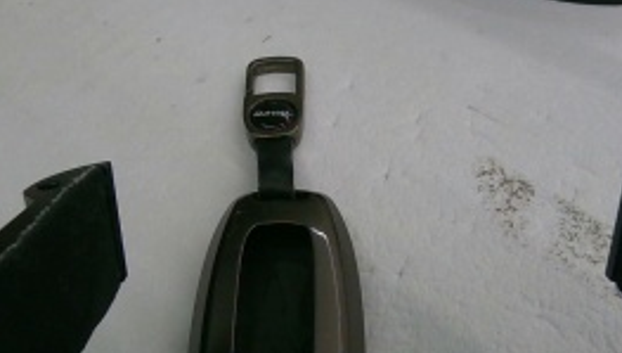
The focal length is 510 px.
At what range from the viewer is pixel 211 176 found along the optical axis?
0.17 meters

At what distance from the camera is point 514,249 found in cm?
14.7

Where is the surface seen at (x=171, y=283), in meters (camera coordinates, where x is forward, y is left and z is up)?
(0.144, 0.039, -0.030)

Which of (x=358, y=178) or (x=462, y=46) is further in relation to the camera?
(x=462, y=46)

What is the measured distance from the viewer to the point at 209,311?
12.2 centimetres

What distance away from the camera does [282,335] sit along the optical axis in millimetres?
123

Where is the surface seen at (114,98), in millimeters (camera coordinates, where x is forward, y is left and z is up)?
(187, 72, 29)

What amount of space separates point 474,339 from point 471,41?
11.8 centimetres

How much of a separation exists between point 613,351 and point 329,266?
0.07 m

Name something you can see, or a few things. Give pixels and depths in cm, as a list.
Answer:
- dark glossy key fob [275,328]: 12.4 cm

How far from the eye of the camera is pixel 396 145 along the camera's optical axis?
0.561 feet

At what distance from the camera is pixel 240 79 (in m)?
0.19

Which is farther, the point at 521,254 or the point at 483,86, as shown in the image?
the point at 483,86

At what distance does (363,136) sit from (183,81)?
7.1 centimetres

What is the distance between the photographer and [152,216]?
0.16 meters

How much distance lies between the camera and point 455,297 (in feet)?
0.46

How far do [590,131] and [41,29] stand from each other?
21.6 centimetres

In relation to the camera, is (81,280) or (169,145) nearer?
(81,280)
